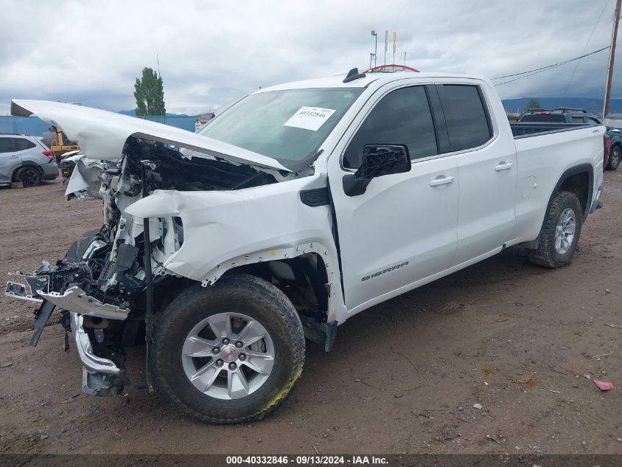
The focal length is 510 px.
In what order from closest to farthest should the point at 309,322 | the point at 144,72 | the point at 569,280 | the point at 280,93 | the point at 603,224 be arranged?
the point at 309,322
the point at 280,93
the point at 569,280
the point at 603,224
the point at 144,72

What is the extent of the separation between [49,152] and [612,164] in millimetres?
17349

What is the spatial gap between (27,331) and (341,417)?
285cm

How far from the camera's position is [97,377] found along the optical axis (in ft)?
9.22

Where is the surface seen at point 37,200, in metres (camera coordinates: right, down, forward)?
(-6.50, -0.79, 12.03)

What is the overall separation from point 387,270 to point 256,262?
43.3 inches

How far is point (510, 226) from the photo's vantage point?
470 cm

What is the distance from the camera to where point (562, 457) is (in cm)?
274

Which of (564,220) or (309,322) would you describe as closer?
(309,322)

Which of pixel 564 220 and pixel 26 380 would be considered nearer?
pixel 26 380

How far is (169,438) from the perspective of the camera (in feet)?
9.64

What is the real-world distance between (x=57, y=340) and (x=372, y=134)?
9.87 feet

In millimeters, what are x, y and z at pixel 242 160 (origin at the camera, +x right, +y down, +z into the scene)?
(-400, -423, 2931)

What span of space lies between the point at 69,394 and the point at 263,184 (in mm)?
1933

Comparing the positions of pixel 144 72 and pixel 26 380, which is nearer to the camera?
pixel 26 380

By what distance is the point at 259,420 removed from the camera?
310 cm

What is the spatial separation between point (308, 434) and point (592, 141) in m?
4.66

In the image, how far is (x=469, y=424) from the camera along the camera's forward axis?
3.03m

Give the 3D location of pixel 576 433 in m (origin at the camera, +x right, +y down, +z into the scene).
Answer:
(1.54, 1.16, 2.93)

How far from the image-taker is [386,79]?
3735 mm

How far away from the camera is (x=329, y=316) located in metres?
3.32

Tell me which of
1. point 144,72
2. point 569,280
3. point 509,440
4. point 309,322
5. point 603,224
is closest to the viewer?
point 509,440

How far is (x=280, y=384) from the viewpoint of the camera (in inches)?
121
